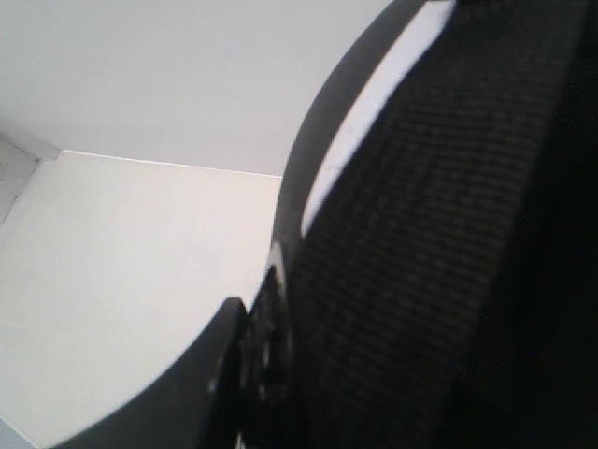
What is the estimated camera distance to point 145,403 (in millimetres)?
71

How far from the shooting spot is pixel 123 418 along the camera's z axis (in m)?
0.067

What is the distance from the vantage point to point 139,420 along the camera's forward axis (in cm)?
6.6

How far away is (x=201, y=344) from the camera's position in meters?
0.091

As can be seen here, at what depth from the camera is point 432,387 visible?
0.071 m

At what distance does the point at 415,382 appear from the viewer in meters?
0.072

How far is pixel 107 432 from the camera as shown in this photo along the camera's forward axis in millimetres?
63
